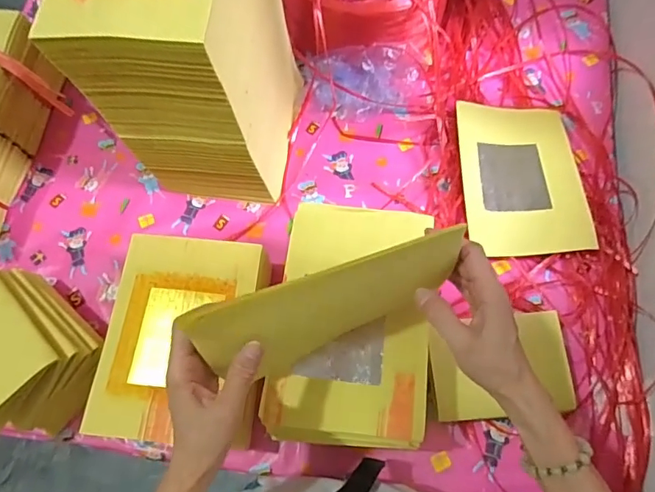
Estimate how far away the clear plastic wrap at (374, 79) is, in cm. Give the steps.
Edges: (304, 78), (424, 68)
Real size ~ 18.2 cm
Apparent size = sqrt((424 - 304)**2 + (78 - 68)**2) = 120 px
Focal length ~ 480 px
Distance = focal length * real size / apparent size = 480 * 18.2 / 120 = 72.8 cm
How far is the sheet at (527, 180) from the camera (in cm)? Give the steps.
Edges: (526, 109), (526, 256)
Real size ~ 20.4 cm
Apparent size = 256 - 109 = 147 px
Distance = focal length * real size / apparent size = 480 * 20.4 / 147 = 66.6 cm
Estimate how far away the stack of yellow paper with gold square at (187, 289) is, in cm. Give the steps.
Edges: (208, 239), (153, 443)
Real size ~ 25.7 cm
Apparent size = sqrt((208 - 153)**2 + (443 - 239)**2) = 211 px
Distance = focal length * real size / apparent size = 480 * 25.7 / 211 = 58.5 cm
